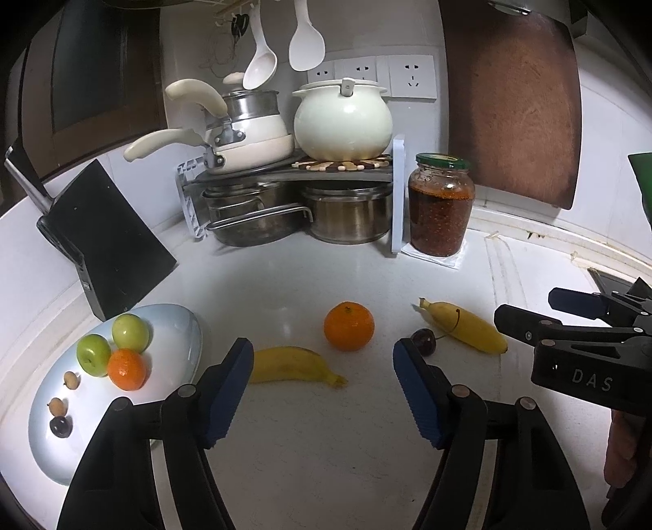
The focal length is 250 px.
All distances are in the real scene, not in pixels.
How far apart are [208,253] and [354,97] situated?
0.363 meters

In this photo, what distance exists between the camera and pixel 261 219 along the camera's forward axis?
40.1 cm

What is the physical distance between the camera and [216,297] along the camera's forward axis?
321 millimetres

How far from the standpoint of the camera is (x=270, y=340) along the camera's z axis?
25.3 cm

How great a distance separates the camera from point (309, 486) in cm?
13.0

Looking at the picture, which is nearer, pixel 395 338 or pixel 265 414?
pixel 265 414

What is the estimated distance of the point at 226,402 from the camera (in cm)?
7.3

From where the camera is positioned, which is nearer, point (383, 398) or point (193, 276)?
point (383, 398)

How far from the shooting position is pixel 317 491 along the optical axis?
0.415 ft

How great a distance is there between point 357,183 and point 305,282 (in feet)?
0.530

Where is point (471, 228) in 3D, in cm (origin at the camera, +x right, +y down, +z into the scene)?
(29.5, -9.6, 43.0)

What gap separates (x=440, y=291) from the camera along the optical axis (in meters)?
0.291

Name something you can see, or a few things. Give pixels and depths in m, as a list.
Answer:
- pale oval plate (179, 330): 0.251 m
- white countertop (326, 469): 0.141 m
- curved banana (291, 369): 0.200 m

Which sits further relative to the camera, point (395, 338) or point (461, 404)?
point (395, 338)

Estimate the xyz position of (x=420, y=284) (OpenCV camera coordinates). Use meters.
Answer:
(0.126, 0.010, 0.307)

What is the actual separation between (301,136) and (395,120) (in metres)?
0.195

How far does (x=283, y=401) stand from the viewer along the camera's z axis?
0.631 feet

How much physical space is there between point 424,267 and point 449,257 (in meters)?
0.054
